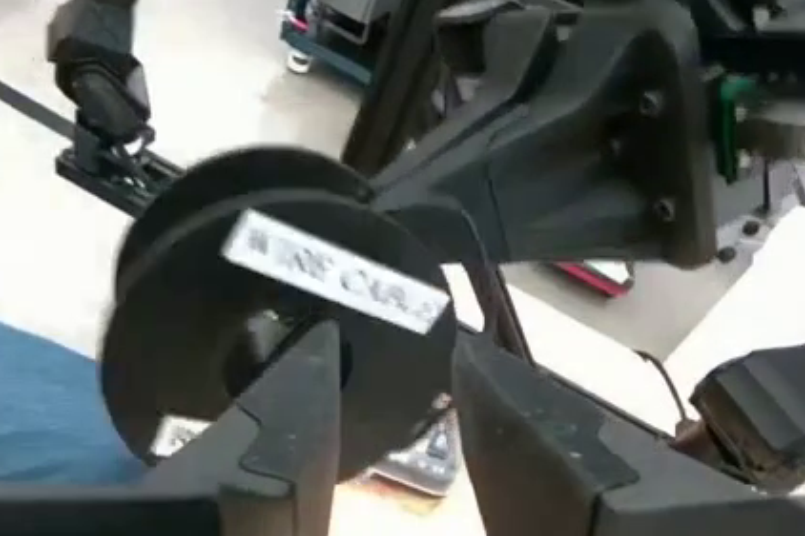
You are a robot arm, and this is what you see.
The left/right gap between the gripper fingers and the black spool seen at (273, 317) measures 23 millimeters left.
